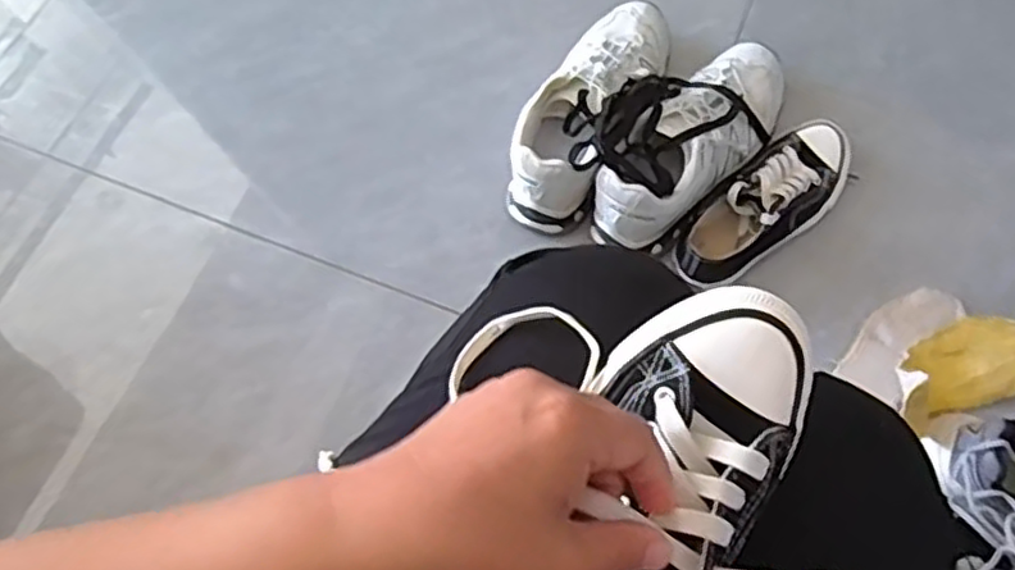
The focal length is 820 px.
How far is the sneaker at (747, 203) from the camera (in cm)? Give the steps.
Edge pixels: (684, 277), (845, 133)
Physical size parallel to the image plane ≈ 22.5 cm
Size in the image = √((845 − 684)² + (277 − 133)²) = 216 px
Distance = focal length × physical size / size in the image = 820 × 22.5 / 216 = 85.4 cm
